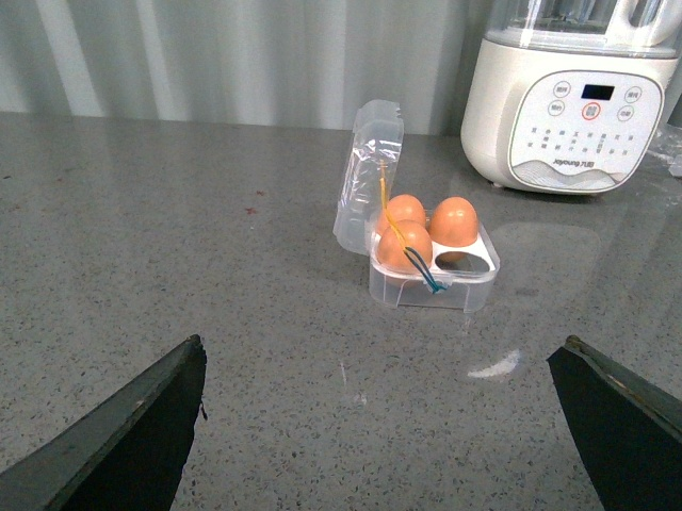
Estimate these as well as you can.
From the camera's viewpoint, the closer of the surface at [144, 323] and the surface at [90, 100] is the surface at [144, 323].
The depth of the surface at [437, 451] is 231 millimeters.
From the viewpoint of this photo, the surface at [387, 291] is 329 millimeters away.
